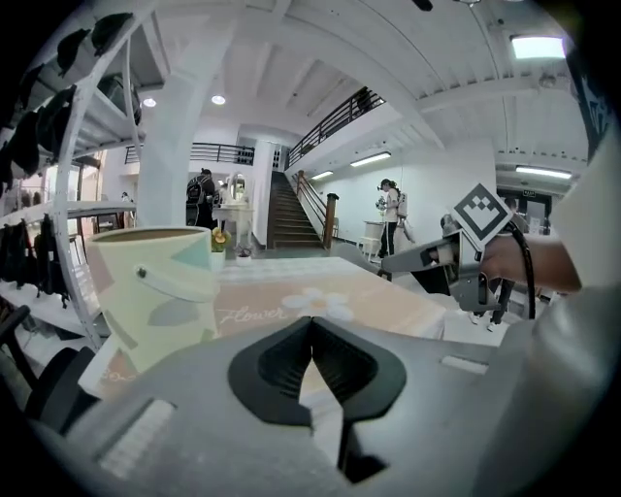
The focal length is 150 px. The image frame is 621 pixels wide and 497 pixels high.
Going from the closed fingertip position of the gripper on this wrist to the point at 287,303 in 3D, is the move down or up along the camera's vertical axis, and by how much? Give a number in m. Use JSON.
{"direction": "down", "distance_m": 0.090}

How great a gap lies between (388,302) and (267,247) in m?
2.684

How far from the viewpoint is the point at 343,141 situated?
278.3 centimetres

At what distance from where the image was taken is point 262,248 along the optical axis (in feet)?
9.431

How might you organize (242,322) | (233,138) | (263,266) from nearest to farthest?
(242,322) → (263,266) → (233,138)

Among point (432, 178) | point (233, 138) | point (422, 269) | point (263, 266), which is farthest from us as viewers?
point (233, 138)

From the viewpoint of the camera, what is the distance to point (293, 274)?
0.542 metres

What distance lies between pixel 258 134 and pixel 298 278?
6.566 meters

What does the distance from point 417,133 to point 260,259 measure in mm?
3473

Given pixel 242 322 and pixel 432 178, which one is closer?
pixel 242 322

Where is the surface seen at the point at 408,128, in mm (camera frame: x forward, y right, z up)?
(1959, 1819, 2183)

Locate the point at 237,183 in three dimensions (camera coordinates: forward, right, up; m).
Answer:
(2.868, -1.583, 1.366)

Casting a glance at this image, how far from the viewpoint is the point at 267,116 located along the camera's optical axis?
4.419 meters

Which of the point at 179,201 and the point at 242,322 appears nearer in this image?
the point at 242,322

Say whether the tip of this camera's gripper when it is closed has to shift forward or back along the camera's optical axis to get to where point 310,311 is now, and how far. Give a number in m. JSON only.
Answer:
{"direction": "forward", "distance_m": 0.218}

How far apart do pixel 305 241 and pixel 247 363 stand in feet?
11.100

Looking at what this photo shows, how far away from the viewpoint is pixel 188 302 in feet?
0.439

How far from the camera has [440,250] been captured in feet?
0.515

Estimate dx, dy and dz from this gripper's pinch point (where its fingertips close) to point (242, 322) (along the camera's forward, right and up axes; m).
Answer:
(0.150, -0.144, -0.101)

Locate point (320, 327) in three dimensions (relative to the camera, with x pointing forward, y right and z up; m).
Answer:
(0.090, 0.007, -0.054)

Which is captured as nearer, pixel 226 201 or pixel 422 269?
pixel 422 269

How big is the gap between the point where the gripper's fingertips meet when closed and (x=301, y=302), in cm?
27.0

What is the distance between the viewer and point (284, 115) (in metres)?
4.572

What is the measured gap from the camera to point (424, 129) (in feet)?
5.896

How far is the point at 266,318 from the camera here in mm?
284

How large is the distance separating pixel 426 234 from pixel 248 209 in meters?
3.540

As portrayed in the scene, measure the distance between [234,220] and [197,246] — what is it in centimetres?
273.0
